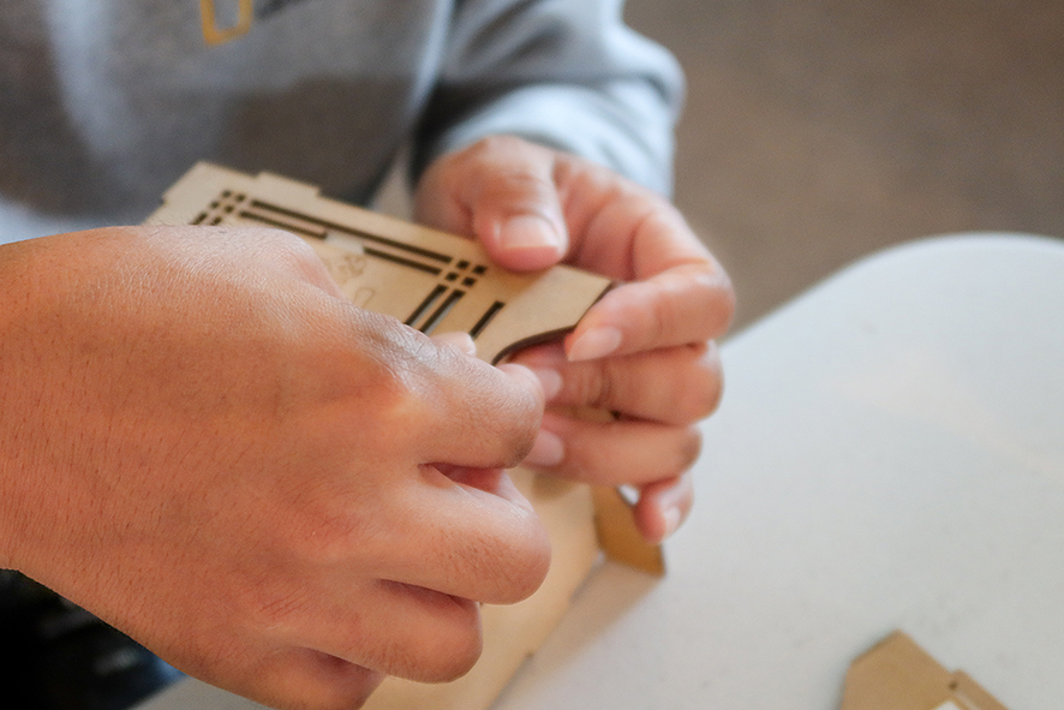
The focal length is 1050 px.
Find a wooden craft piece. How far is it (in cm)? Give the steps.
Position in the image: (396, 261)
Opposite edges: (177, 185), (577, 322)
Apparent span = √((577 - 177)² + (322 - 185)²) = 423 px
Real span ≈ 11.5 cm
Distance = focal length × real span / apparent span = 1050 × 11.5 / 423 = 28.5 cm
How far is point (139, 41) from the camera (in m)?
0.335
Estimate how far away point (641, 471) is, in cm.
30.2
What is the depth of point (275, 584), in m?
0.225
